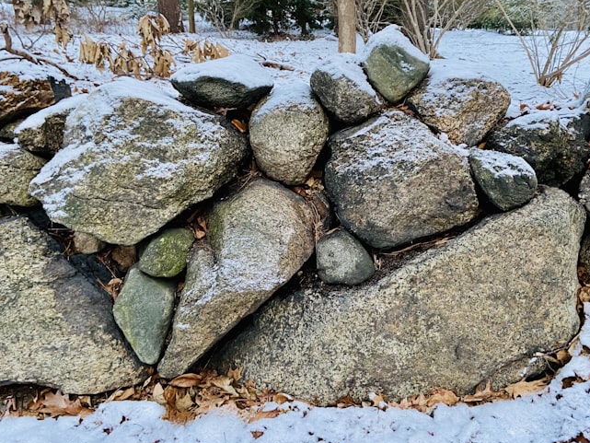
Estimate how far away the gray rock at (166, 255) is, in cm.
265.2
